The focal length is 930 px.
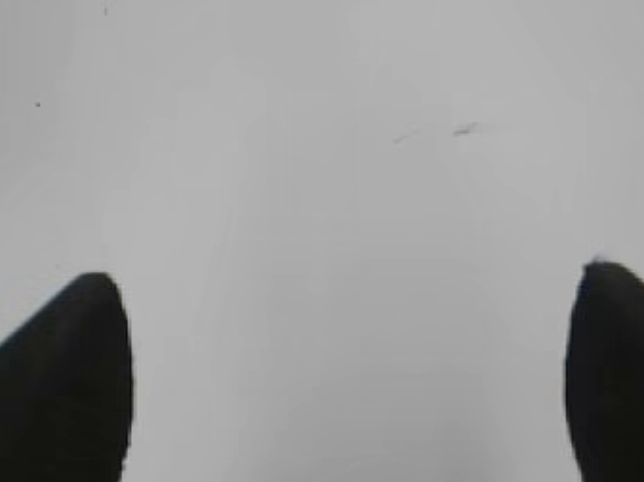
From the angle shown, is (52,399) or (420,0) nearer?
(52,399)

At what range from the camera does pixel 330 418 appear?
33.4cm

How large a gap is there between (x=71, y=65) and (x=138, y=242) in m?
0.091

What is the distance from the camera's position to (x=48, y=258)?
36.0 centimetres

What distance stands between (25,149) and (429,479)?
20.2cm

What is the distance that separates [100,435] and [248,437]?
8.90 inches

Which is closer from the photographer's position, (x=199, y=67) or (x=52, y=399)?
(x=52, y=399)

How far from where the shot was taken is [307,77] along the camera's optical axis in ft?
1.311

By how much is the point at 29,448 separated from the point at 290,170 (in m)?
0.293

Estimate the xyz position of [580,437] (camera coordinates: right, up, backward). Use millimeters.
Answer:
(32, -24, -118)

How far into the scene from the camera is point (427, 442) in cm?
33.1

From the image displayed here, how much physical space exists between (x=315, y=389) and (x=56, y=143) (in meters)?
0.146

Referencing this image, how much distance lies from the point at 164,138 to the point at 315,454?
0.142 meters

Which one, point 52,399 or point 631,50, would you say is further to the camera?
point 631,50

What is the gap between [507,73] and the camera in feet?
1.323

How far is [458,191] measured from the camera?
37.6 centimetres

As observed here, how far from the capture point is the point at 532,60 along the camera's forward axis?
40.7 cm

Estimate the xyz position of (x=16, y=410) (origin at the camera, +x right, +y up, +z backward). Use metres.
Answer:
(-0.027, -0.015, -0.088)

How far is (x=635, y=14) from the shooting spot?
0.420m

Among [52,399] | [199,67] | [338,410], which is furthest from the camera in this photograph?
[199,67]

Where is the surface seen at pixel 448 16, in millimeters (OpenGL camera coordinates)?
(58, 102, -417)

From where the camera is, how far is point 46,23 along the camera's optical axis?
0.410 metres

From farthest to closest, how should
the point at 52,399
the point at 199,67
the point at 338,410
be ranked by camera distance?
the point at 199,67 → the point at 338,410 → the point at 52,399
